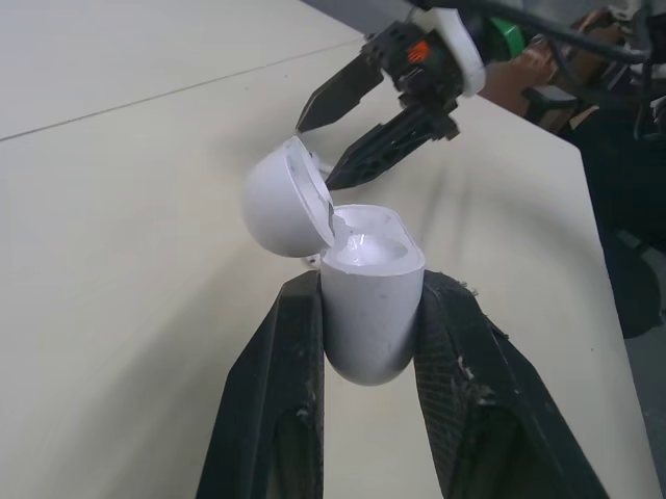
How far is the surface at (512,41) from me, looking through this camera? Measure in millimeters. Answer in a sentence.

I'd say 215mm.

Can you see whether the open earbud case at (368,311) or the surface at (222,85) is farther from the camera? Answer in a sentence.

My answer is the surface at (222,85).

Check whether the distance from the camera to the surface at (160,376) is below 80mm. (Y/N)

N

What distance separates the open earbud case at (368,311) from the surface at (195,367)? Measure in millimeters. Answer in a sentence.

My estimate is 113mm.

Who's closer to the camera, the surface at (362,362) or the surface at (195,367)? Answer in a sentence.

It looks like the surface at (362,362) is nearer.

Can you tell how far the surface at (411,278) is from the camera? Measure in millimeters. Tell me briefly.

About 76mm from the camera.

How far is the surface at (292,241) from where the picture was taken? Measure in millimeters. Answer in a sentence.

The camera is 81mm from the surface at (292,241).

